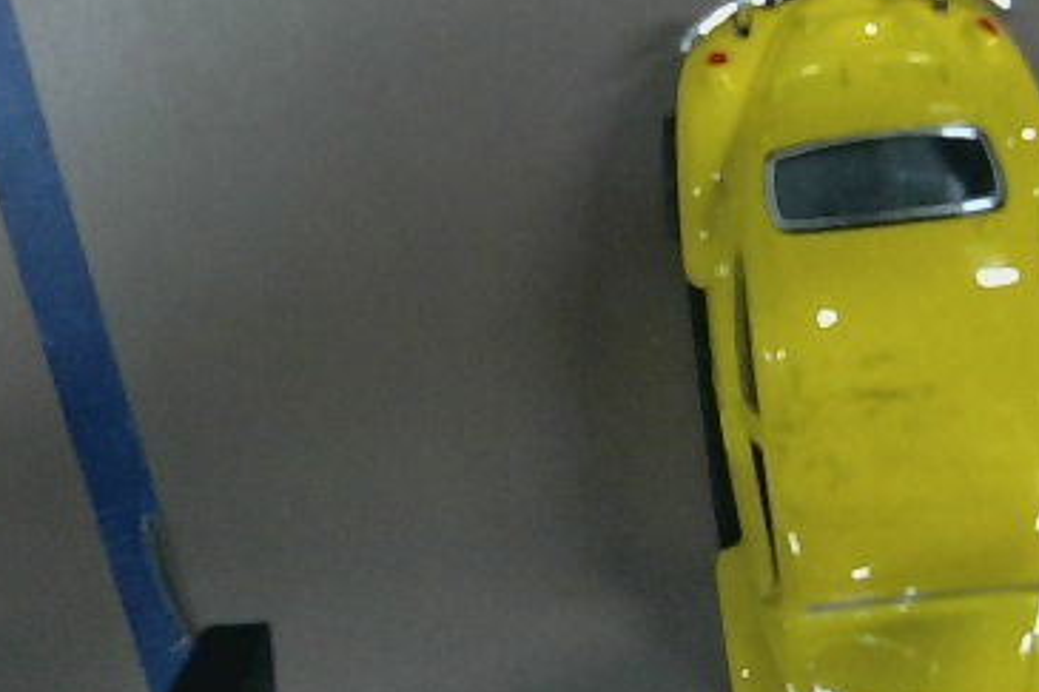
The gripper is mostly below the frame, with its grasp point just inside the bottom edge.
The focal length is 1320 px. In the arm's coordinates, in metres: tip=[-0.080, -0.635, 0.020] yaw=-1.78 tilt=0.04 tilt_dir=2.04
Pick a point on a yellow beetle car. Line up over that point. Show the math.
Yellow beetle car: at (883, 411)
Where the gripper would land: (657, 554)
Error right in the image ~ 0.026 m
Error up in the image ~ 0.031 m
Image right, in the arm's axes = (cos(yaw), sin(yaw)) = (cos(-1.78), sin(-1.78)) = (-0.208, -0.978)
Image up, in the arm's axes = (-sin(yaw), cos(yaw)) = (0.978, -0.208)
Move = error right * image right + error up * image up = 0.026 * (-0.208, -0.978) + 0.031 * (0.978, -0.208) = (0.025, -0.032) m
New position = tip + move = (-0.080, -0.635) + (0.025, -0.032) = (-0.055, -0.667) m
Distance to move = sqrt(0.025**2 + (-0.032)**2) = 0.041 m
Already lined up (within 0.02 m)? 0.041 >= 0.02, so no
